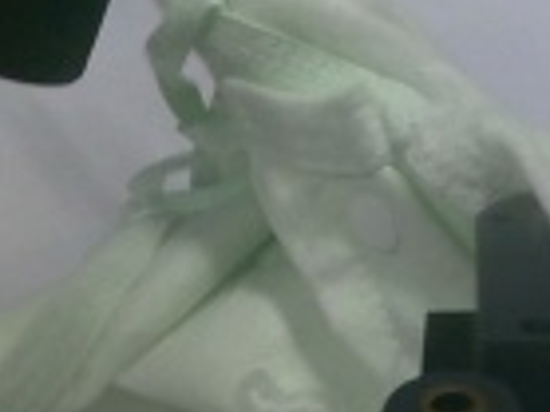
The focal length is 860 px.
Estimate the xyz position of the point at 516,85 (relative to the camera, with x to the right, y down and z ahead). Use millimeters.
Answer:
(72, -36, 250)

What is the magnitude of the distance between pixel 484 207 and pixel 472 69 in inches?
6.33

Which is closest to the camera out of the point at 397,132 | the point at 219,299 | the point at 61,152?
the point at 397,132

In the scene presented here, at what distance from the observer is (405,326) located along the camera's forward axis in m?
0.120

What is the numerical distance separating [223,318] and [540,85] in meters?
0.139

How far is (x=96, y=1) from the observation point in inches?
5.11

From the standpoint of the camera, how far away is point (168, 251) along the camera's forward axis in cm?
16.7

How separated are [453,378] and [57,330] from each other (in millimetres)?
106

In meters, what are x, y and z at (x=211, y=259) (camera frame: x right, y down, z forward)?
(-0.010, 0.010, 0.163)

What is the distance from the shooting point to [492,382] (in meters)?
0.070

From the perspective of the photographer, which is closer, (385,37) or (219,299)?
(385,37)

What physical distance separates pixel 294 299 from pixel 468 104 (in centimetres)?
4.6

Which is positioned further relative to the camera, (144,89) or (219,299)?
(144,89)

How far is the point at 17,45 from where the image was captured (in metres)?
0.131

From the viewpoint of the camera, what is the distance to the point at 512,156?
0.113 metres

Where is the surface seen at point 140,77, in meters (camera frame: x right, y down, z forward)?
(-0.038, -0.039, 0.276)

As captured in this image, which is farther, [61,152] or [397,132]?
[61,152]

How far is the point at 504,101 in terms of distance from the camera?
0.245 m

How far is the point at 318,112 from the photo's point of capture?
4.96 inches

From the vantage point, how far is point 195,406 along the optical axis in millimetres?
148

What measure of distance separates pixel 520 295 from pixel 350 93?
0.167 feet

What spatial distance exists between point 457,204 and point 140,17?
201 millimetres

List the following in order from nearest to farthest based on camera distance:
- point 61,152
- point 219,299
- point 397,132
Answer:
point 397,132
point 219,299
point 61,152
